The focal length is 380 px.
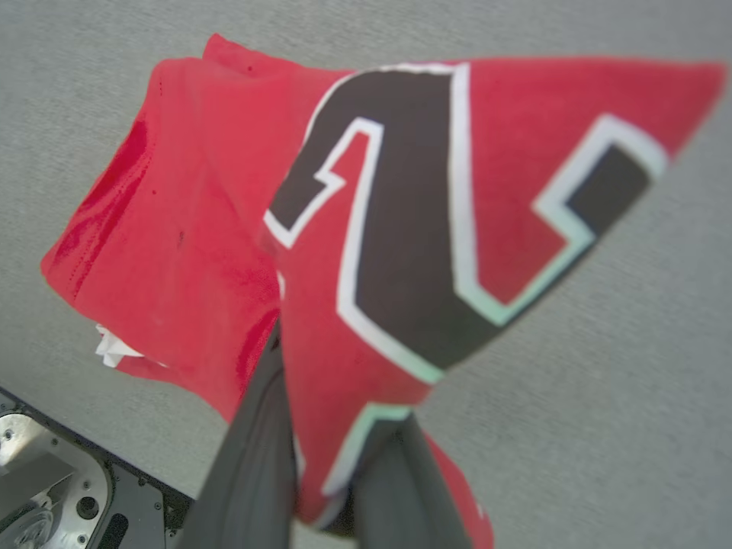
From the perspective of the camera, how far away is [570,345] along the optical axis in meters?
0.199

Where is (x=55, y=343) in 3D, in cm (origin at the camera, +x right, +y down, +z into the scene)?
(-17.1, 3.8, 18.3)

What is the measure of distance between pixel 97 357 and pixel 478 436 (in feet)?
0.686

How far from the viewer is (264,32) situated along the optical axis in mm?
186

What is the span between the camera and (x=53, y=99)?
17.3cm

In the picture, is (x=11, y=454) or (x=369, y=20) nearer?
(x=369, y=20)

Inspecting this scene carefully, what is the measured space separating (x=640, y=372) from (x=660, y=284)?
0.045 meters

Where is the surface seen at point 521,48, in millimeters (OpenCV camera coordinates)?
(81, -118, 203)

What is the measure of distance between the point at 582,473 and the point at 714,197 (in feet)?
0.522

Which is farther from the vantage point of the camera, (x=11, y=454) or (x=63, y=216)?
(x=11, y=454)

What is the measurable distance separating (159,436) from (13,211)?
14.6 cm

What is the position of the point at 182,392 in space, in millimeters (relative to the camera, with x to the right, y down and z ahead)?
(-103, 67, 199)

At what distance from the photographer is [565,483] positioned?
199mm

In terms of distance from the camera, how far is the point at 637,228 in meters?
0.205

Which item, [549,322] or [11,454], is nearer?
[549,322]

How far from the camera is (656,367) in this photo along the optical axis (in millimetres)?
202

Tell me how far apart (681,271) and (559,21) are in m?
0.145

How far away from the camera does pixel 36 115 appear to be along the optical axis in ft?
0.564

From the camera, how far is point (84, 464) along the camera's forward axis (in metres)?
0.338

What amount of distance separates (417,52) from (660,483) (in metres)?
0.253

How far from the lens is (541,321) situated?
7.82 inches
